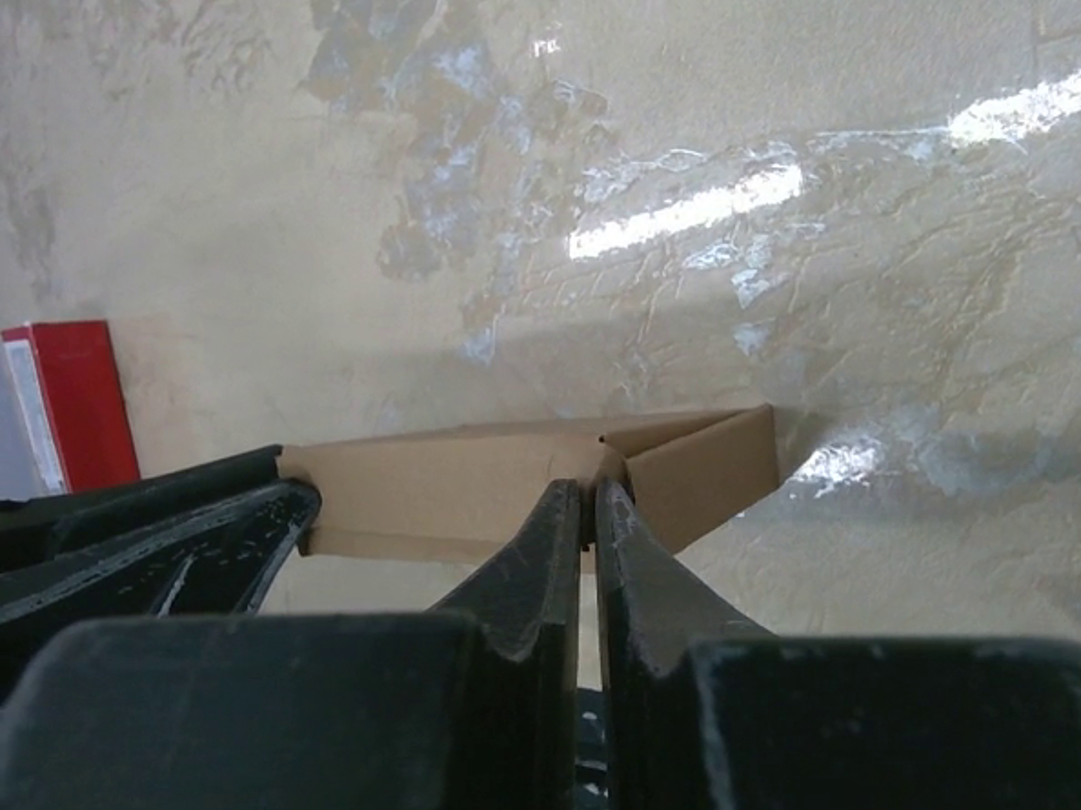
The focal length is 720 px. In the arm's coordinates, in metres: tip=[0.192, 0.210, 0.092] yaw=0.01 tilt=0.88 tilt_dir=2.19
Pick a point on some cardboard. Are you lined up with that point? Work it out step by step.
Cardboard: pixel (443, 496)
Going straight down, the gripper lands at: (756, 425)
Offset right in the image ≈ -0.048 m
Offset up in the image ≈ -0.010 m
Image right, in the arm's axes = (cos(yaw), sin(yaw)) = (cos(0.01), sin(0.01)) = (1.000, 0.010)
Image up, in the arm's axes = (-sin(yaw), cos(yaw)) = (-0.010, 1.000)
Move = offset right × image right + offset up × image up = -0.048 × (1.000, 0.010) + (-0.010) × (-0.010, 1.000) = (-0.048, -0.010) m
Goal = tip + move = (0.192, 0.210) + (-0.048, -0.010) = (0.144, 0.200) m
Distance to move = √((-0.048)² + (-0.010)²) = 0.049 m
Lined up (within 0.02 m)? 0.049 ≥ 0.02, so no
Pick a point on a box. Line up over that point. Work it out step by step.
Box: pixel (62, 368)
Going straight down, the gripper lands at: (756, 425)
Offset right in the image ≈ -0.442 m
Offset up in the image ≈ -0.013 m (measured parallel to the ground, though from here the point appears above the landing spot)
Image right, in the arm's axes = (cos(yaw), sin(yaw)) = (cos(0.01), sin(0.01)) = (1.000, 0.010)
Image up, in the arm's axes = (-sin(yaw), cos(yaw)) = (-0.010, 1.000)
Move = offset right × image right + offset up × image up = -0.442 × (1.000, 0.010) + (-0.013) × (-0.010, 1.000) = (-0.442, -0.017) m
Goal = tip + move = (0.192, 0.210) + (-0.442, -0.017) = (-0.250, 0.193) m
Distance to move = √((-0.442)² + (-0.017)²) = 0.442 m
Lined up before moving (within 0.02 m)? 0.442 ≥ 0.02, so no
